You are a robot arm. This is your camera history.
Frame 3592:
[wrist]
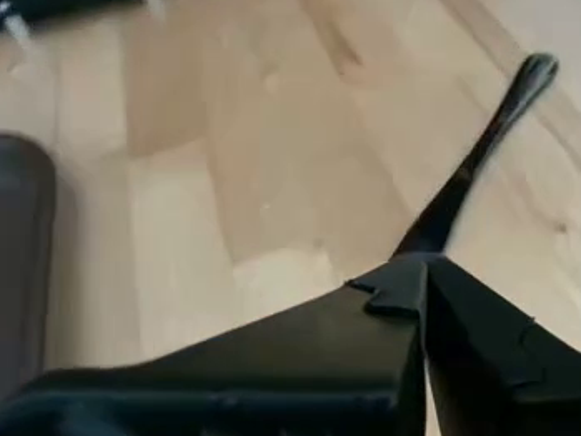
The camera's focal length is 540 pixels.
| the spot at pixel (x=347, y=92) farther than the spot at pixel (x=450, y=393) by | 26 centimetres |
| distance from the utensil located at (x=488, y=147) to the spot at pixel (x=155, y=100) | 23 centimetres |
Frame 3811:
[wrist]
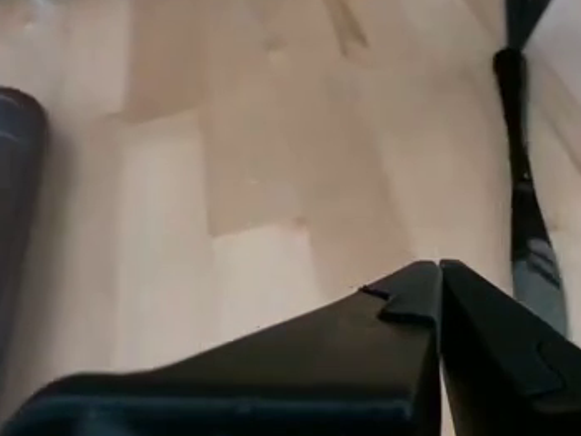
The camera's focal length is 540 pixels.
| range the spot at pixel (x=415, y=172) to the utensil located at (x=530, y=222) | 7 centimetres |
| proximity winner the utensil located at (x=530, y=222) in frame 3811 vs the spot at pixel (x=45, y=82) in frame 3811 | The utensil located at (x=530, y=222) in frame 3811 |
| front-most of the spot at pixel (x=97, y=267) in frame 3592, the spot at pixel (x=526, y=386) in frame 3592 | The spot at pixel (x=526, y=386) in frame 3592 |
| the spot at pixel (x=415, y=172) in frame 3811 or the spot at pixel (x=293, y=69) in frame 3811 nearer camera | The spot at pixel (x=415, y=172) in frame 3811 |
